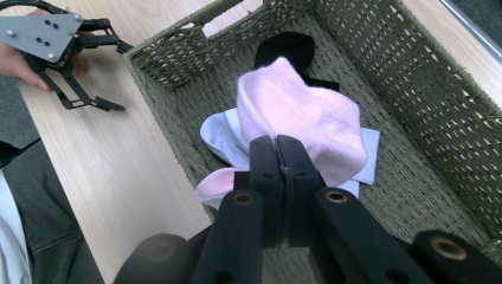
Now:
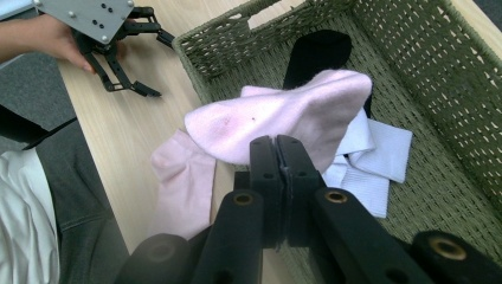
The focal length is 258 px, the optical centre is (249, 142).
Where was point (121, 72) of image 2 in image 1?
[79, 88]
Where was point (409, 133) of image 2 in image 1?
[376, 132]
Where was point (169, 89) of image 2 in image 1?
[134, 101]
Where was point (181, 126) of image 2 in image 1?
[148, 138]
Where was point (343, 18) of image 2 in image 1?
[307, 18]
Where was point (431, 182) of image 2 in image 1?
[401, 181]
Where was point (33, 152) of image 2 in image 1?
[0, 173]
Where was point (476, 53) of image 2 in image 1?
[430, 52]
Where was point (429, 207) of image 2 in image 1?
[400, 206]
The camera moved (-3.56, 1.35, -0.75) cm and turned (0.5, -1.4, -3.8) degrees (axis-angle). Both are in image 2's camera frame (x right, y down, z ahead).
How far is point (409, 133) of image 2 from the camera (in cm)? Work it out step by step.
Match in image 1: (376, 132)
Lens distortion: small
Without the rotation = (376, 132) rotated by (-0.5, 1.4, 3.8) degrees = (384, 143)
Shift in x = 384 − 409 = -25 px
Pixels from centre = 384 − 249 = 135 px
Depth = (focal length × move right − pixels from centre × move ahead) ÷ shift = (258 × (-3.56) − 135 × (-0.75)) ÷ (-25) = (-918.48 − (-101.25)) ÷ (-25) = -817.23 ÷ (-25) = 32.7 cm
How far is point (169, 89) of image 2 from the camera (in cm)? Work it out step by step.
Match in image 1: (134, 101)
Lens distortion: small
Without the rotation = (134, 101) rotated by (-0.5, 1.4, 3.8) degrees = (144, 96)
Shift in x = 144 − 169 = -25 px
Pixels from centre = 144 − 249 = -105 px
Depth = (focal length × move right − pixels from centre × move ahead) ÷ shift = (258 × (-3.56) − (-105) × (-0.75)) ÷ (-25) = (-918.48 − 78.75) ÷ (-25) = -997.23 ÷ (-25) = 39.9 cm
